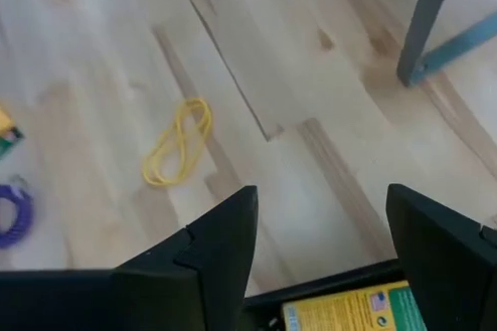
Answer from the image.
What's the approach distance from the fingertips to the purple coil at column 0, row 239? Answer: 4.5 in ahead.
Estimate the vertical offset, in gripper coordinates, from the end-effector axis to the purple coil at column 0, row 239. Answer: It's 3.9 in down.
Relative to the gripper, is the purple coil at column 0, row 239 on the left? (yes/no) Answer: yes
